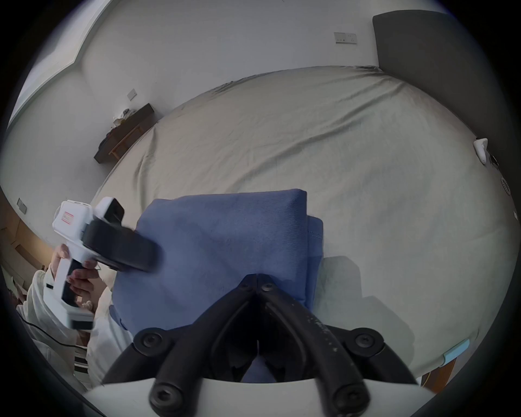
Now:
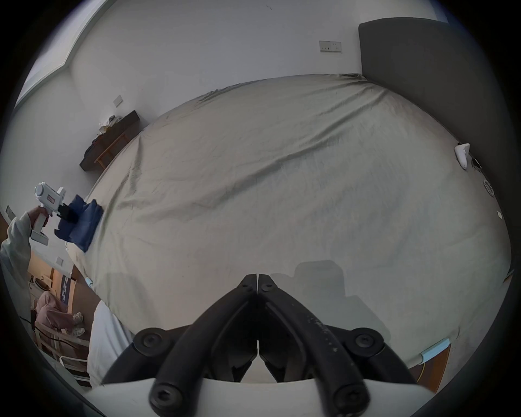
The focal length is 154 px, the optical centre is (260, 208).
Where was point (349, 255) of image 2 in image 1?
[378, 242]
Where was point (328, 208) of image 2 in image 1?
[354, 190]
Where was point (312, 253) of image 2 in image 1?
[338, 238]
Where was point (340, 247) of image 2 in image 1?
[368, 233]
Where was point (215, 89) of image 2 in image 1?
[230, 81]
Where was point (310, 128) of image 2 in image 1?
[331, 113]
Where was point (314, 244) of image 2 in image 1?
[340, 228]
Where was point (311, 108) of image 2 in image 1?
[330, 95]
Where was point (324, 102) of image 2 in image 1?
[343, 90]
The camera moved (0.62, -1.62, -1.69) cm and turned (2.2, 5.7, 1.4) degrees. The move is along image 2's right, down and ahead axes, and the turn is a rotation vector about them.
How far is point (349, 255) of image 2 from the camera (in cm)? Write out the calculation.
Same point in image 1: (378, 242)
Lens distortion: too large to triangulate
Depth ≈ 14.5 cm
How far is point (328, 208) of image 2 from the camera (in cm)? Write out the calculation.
Same point in image 1: (354, 190)
Lens distortion: too large to triangulate
Depth ≈ 18.6 cm
